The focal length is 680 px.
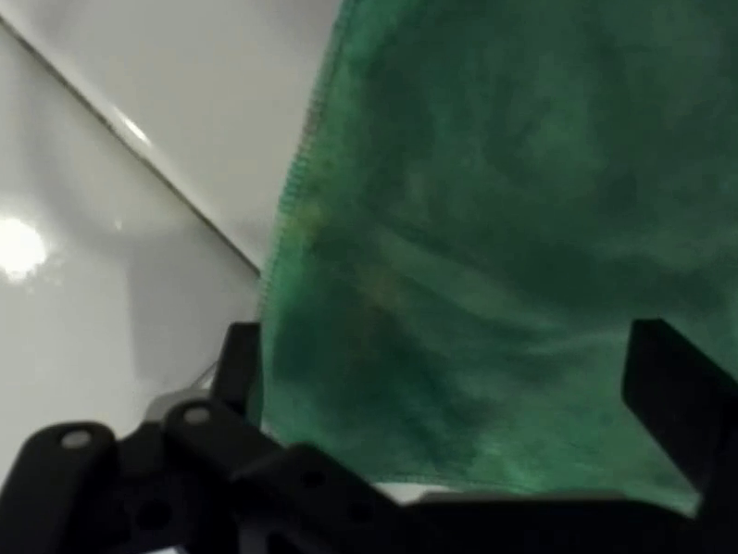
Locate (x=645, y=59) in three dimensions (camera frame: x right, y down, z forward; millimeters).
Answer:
(69, -55, 174)

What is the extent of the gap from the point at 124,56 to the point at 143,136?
0.057ft

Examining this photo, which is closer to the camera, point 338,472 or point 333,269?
point 338,472

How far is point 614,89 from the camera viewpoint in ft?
0.571

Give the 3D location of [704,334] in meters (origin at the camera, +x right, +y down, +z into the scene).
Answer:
(0.097, 0.017, 0.205)

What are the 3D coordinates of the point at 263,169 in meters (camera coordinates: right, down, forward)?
(-0.025, -0.025, 0.156)

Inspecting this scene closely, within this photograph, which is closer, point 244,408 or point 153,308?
point 244,408

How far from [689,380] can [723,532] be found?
6.1 cm

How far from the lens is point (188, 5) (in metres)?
0.142

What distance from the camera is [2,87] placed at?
13.6 centimetres

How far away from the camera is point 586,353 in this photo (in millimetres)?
195

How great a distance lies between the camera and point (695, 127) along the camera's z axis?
0.184 meters

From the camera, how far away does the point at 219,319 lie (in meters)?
0.164

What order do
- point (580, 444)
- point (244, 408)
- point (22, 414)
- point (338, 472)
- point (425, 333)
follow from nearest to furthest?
point (338, 472) → point (244, 408) → point (22, 414) → point (425, 333) → point (580, 444)

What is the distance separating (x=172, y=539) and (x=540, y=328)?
0.369 feet

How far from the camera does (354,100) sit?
15.7 cm

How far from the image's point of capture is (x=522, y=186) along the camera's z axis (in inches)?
6.88

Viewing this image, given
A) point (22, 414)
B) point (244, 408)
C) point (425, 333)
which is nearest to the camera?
point (244, 408)

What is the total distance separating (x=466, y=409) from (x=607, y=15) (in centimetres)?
10.8

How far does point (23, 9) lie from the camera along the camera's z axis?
0.133 meters

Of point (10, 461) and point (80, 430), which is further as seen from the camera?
point (10, 461)

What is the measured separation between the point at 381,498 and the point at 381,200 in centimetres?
9.1

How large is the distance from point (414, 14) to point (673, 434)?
106 millimetres
